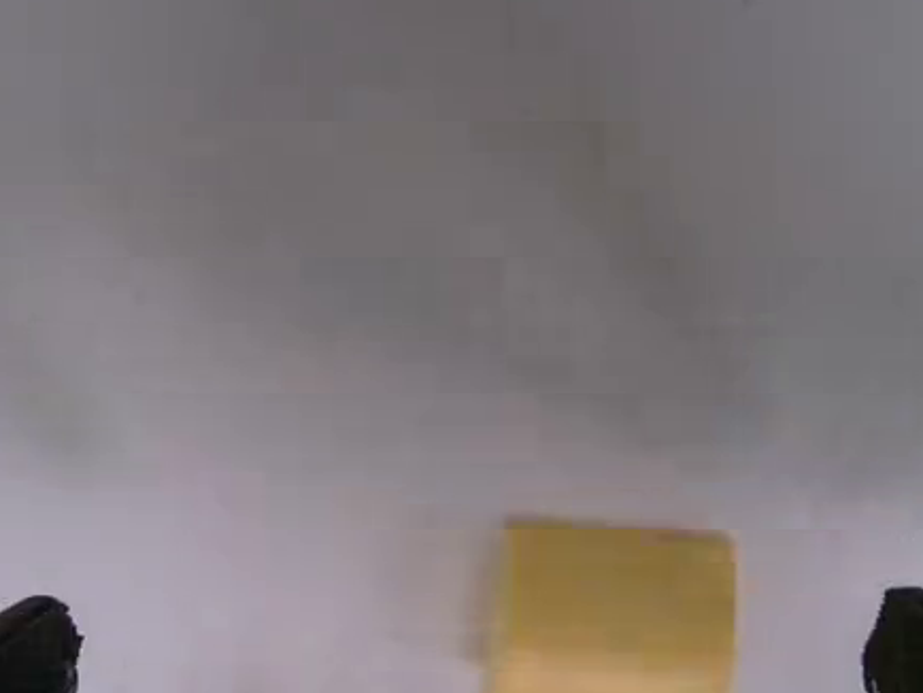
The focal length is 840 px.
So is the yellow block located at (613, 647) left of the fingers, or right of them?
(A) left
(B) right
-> B
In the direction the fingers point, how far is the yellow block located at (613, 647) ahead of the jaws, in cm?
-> 1.3cm
